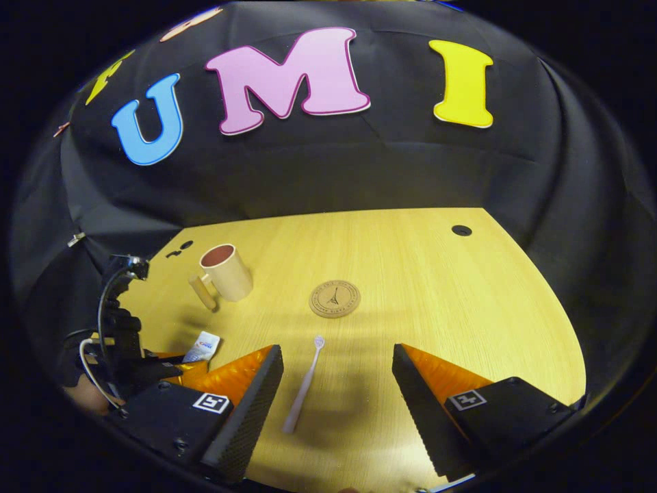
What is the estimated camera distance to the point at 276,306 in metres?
0.378

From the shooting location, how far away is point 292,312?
36.0 cm

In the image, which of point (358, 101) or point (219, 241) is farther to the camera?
point (219, 241)

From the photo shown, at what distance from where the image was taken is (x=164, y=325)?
0.347 meters

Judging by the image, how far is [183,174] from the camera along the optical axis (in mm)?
520

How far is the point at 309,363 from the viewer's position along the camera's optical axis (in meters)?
0.270

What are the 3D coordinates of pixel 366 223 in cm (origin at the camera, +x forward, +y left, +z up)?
(58.0, -10.2, 7.0)

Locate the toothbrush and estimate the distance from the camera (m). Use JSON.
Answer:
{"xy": [303, 387], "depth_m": 0.234}

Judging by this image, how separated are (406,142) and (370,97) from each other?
0.154 metres

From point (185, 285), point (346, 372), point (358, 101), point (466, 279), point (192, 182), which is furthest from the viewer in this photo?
point (192, 182)

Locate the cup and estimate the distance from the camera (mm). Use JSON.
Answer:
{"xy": [225, 273], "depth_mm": 355}

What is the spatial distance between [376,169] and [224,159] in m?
0.398

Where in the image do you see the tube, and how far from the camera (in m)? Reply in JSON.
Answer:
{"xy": [202, 346], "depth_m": 0.299}

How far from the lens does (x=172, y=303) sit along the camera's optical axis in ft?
1.324

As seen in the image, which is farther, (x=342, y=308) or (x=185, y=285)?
(x=185, y=285)

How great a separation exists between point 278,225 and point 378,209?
0.299 m

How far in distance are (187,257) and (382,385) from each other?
611 mm

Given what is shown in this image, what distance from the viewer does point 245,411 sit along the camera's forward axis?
65 millimetres

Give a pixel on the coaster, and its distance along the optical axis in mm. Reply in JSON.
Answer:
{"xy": [335, 298], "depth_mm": 374}

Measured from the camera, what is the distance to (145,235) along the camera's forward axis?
64.8cm

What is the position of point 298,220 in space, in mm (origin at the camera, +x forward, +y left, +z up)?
(652, 91, 88)
